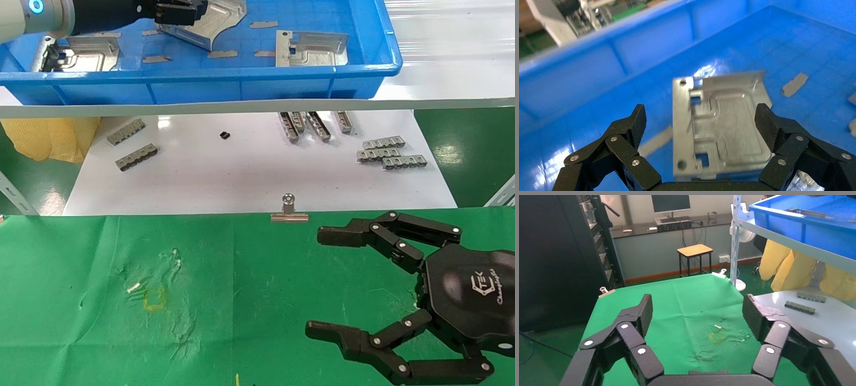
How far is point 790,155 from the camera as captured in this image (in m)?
0.090

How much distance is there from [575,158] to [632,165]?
0.034 m

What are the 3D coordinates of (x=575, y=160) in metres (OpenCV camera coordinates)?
(-0.060, 0.034, 0.092)

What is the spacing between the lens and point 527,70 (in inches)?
9.53

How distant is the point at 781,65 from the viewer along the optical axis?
30.0 centimetres

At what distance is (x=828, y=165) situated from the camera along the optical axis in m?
0.094

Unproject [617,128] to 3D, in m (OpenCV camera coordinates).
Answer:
(-0.050, 0.022, 0.121)

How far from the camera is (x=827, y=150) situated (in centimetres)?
9.6

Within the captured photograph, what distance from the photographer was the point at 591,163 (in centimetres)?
9.6

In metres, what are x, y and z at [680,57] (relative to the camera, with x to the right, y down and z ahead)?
(-0.016, -0.083, 0.360)

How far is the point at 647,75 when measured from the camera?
1.118 feet

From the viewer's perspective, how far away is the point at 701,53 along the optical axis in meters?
0.358

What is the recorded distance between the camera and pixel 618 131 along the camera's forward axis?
118 millimetres
